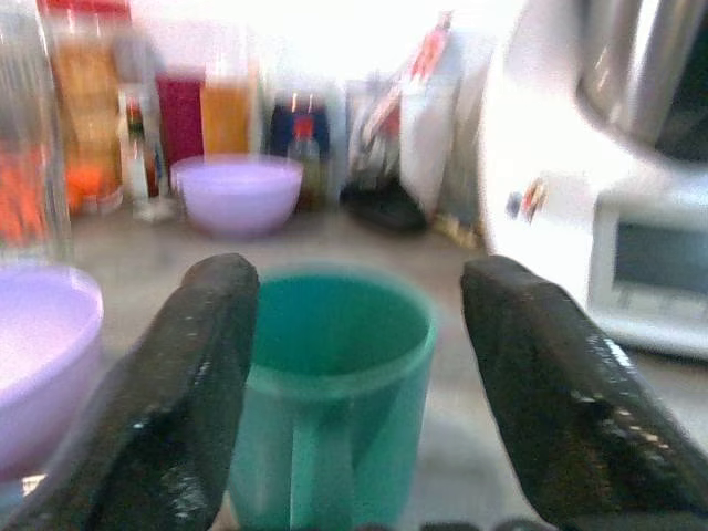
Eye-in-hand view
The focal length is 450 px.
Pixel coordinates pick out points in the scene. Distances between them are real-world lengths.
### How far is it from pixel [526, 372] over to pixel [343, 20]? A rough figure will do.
24 inches

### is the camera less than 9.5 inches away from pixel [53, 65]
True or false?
false

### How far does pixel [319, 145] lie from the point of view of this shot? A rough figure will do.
22 inches

